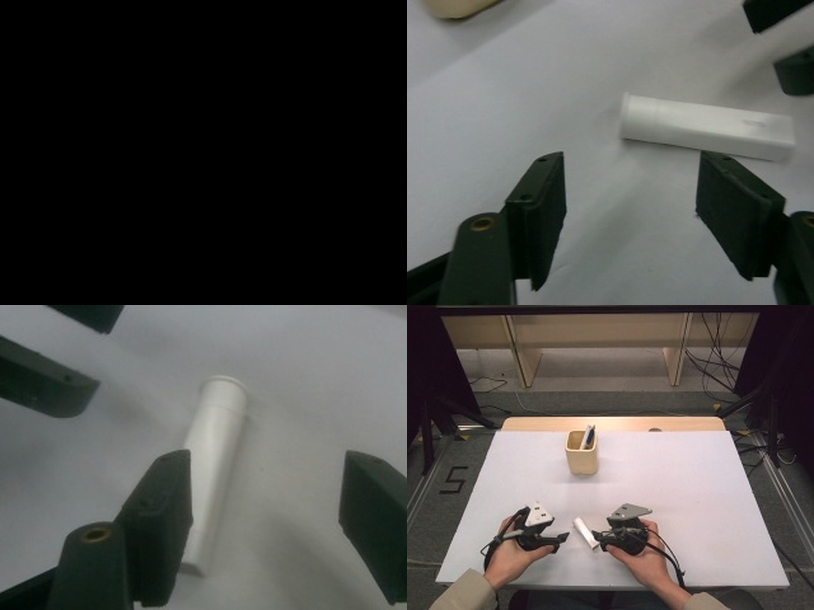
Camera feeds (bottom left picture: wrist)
Measured along its longest side, the white cap seen at (226, 394) is about 0.9 in.
In camera coordinates, the white cap seen at (226, 394) has a depth of 6.2 in.
